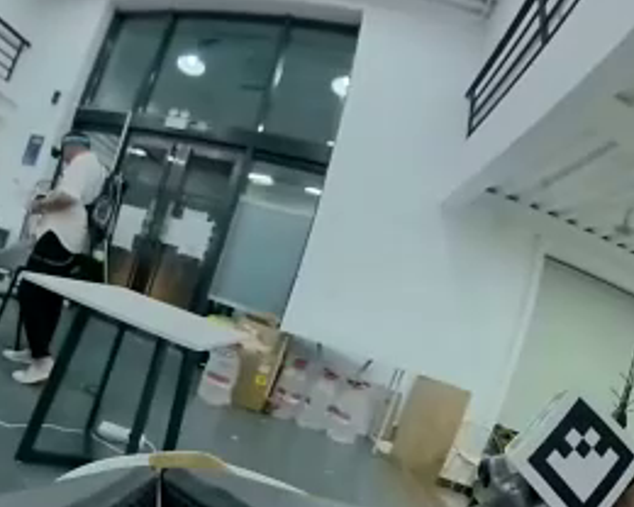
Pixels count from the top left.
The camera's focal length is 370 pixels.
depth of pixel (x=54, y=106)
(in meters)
Roughly 3.882 meters.

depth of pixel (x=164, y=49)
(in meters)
Roughly 4.509 meters.

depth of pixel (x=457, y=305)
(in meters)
Roughly 3.900 meters.

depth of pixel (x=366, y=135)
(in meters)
Roughly 4.066 meters.

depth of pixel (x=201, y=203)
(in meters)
Roughly 4.163 meters.

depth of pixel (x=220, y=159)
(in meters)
Roughly 4.255 meters.

